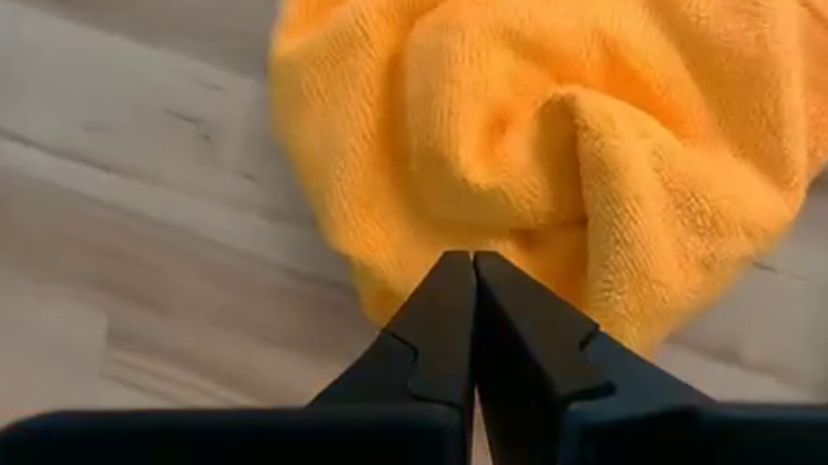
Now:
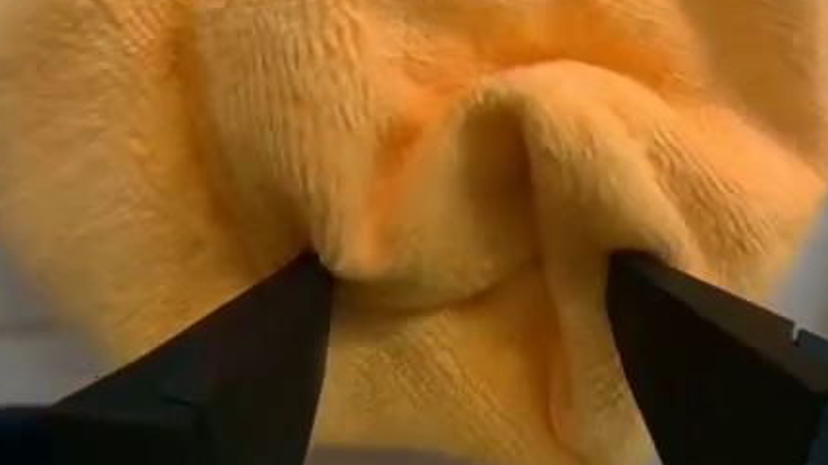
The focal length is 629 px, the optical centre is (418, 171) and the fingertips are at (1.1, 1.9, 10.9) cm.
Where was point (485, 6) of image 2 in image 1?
[561, 57]
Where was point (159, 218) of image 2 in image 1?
[367, 146]
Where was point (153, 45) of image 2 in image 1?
[384, 58]
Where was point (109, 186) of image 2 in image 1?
[348, 126]
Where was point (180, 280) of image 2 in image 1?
[370, 182]
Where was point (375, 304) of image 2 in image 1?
[483, 216]
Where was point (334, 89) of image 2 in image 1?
[471, 79]
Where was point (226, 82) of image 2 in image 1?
[416, 71]
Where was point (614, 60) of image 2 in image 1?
[642, 104]
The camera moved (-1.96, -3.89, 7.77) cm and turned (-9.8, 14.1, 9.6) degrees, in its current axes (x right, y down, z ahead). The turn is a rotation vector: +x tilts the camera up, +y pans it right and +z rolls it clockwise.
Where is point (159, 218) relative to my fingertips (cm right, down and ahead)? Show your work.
Same point in image 1: (367, 146)
Lens distortion: small
Without the rotation = (367, 146) rotated by (9.8, -14.1, -9.6) degrees = (189, 55)
Disparity in y = 55 − 218 = -163 px
Pixels from centre = 55 − 171 = -116 px
Depth = (focal length × move down − pixels from centre × move ahead) / disparity = (629 × (-3.89) − (-116) × 7.77) / (-163) = (-2446.81 − (-901.32)) / (-163) = -1545.49 / (-163) = 9.5 cm
Right of the camera = (x − centre x) × depth / focal length = (159 − 418) × 9.5 / 629 = -3.9 cm
Down from the camera = (y − centre y) × depth / focal length = (218 − 171) × 9.5 / 629 = 0.7 cm
From the fingertips = (right, down, depth) − fingertips = (-3.9, 0.7, 9.5) − (1.1, 1.9, 10.9) = (-5.0, -1.2, -1.4) cm
Between the fingers? no
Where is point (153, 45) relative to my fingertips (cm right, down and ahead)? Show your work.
Same point in image 1: (384, 58)
Lens distortion: small
Without the rotation = (384, 58) rotated by (9.8, -14.1, -9.6) degrees = (188, -45)
Disparity in y = -45 − 45 = -90 px
Pixels from centre = -45 − 171 = -216 px
Depth = (focal length × move down − pixels from centre × move ahead) / disparity = (629 × (-3.89) − (-216) × 7.77) / (-90) = (-2446.81 − (-1678.32)) / (-90) = -768.49 / (-90) = 8.5 cm
Right of the camera = (x − centre x) × depth / focal length = (153 − 418) × 8.5 / 629 = -3.6 cm
Down from the camera = (y − centre y) × depth / focal length = (45 − 171) × 8.5 / 629 = -1.7 cm
From the fingertips = (right, down, depth) − fingertips = (-3.6, -1.7, 8.5) − (1.1, 1.9, 10.9) = (-4.7, -3.6, -2.4) cm
Between the fingers? no
